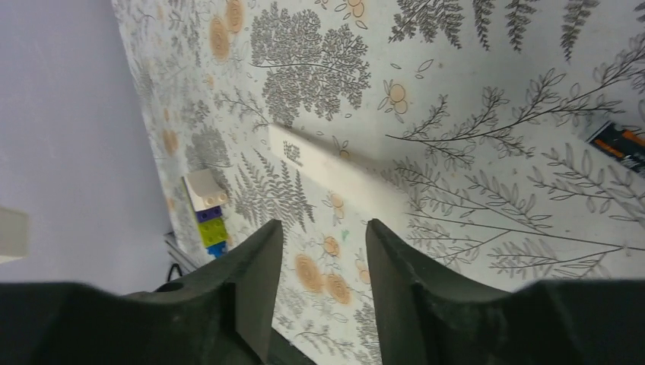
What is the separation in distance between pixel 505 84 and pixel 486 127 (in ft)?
0.065

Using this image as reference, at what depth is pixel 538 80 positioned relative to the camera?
129 millimetres

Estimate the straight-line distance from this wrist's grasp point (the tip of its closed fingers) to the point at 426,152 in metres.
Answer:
0.072

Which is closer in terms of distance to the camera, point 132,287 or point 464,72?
point 464,72

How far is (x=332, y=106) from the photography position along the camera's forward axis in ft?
0.727

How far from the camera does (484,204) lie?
0.161 m

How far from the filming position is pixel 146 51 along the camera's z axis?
1.606 ft

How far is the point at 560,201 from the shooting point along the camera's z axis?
13.6 cm

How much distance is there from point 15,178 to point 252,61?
0.587 metres

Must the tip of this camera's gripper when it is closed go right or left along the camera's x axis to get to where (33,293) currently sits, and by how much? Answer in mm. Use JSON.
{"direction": "left", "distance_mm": 29}

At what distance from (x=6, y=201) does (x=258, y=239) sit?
716 mm

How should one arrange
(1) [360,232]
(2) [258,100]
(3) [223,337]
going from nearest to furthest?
(3) [223,337] → (1) [360,232] → (2) [258,100]

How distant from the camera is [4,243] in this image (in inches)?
7.11

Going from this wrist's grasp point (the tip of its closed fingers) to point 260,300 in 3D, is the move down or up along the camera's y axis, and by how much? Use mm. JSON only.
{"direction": "down", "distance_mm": 18}

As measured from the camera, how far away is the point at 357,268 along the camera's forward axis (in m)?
0.251

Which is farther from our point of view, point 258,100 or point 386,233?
point 258,100

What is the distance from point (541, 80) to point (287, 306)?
31.8 cm

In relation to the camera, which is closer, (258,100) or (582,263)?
(582,263)

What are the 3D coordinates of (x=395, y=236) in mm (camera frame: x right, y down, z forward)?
(25, 18, 119)

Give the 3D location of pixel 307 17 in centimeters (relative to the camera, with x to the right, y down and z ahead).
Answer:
(-1.2, -11.1, 21.6)

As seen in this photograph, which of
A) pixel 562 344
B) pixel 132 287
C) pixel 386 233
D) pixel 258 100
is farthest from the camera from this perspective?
pixel 132 287

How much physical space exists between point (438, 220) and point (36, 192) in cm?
73.4

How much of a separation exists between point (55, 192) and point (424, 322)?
0.775 metres

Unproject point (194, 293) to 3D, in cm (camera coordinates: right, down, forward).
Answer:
(-2.8, 2.2, 6.9)

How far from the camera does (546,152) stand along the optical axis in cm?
13.4

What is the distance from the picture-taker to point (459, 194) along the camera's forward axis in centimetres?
16.9

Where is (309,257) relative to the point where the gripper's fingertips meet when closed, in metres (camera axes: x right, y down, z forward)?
(-0.013, 0.046, 0.148)
